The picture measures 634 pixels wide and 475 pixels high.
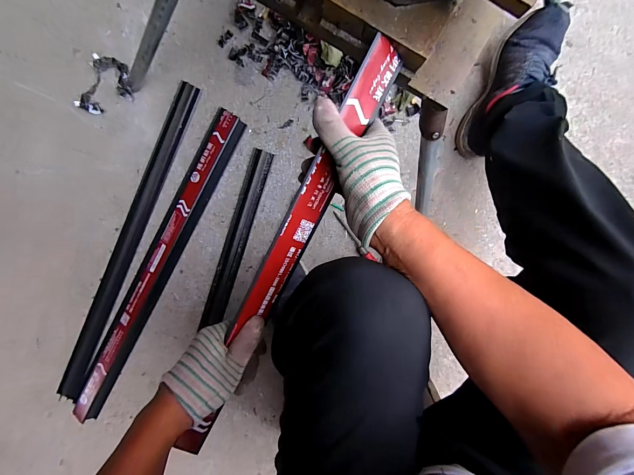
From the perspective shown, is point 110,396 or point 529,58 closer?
point 529,58

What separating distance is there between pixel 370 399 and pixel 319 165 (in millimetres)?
220

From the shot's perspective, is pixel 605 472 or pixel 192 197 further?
pixel 192 197

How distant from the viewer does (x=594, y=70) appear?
638mm

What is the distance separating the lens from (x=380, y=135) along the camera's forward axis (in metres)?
0.30

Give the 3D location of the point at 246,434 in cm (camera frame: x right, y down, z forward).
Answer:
(-18.0, 50.0, 76.9)

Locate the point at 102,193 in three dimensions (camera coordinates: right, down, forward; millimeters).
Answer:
(-473, -98, 668)

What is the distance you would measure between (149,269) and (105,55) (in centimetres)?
45.2

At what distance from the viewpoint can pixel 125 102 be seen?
2.088 feet

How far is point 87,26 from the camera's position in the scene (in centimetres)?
61.5

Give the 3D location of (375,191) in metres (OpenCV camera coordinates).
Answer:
(0.052, -0.041, 0.270)

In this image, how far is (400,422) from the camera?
0.870ft

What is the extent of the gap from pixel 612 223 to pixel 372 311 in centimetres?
30.1

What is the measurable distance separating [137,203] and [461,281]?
67.5 centimetres

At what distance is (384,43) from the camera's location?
0.28 m

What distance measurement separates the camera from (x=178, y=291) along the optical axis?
712mm

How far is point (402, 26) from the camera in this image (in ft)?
0.90

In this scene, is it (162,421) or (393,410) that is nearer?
(393,410)

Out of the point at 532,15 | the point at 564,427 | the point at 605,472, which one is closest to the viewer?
the point at 605,472

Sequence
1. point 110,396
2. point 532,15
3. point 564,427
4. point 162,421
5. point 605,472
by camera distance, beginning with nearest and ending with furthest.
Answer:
point 605,472
point 564,427
point 162,421
point 532,15
point 110,396

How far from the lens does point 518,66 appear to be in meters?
0.54

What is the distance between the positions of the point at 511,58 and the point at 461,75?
31.6 centimetres

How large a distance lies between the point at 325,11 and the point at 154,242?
0.59m
